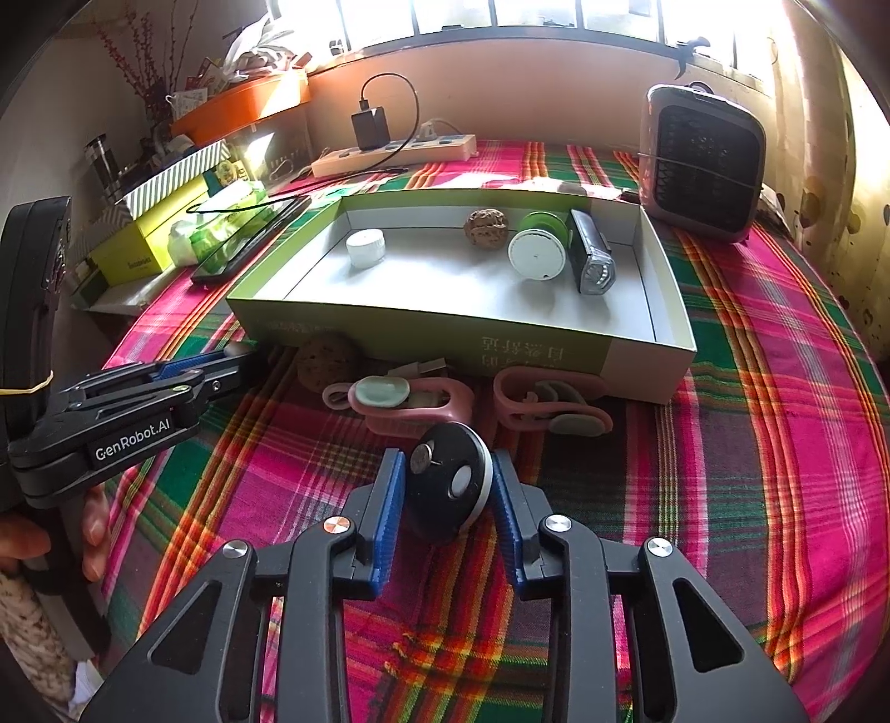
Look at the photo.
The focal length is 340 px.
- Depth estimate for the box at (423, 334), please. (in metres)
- Roughly 0.142 metres.
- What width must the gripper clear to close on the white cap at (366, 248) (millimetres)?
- It measures about 27 millimetres.
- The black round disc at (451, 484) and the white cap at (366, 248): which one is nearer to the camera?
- It looks like the black round disc is nearer.
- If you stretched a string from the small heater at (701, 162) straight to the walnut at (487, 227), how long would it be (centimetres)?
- About 19.5 centimetres apart.
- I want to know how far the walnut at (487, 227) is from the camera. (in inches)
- Around 8.1 inches.
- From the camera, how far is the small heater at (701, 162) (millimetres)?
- Estimated at 173 millimetres.
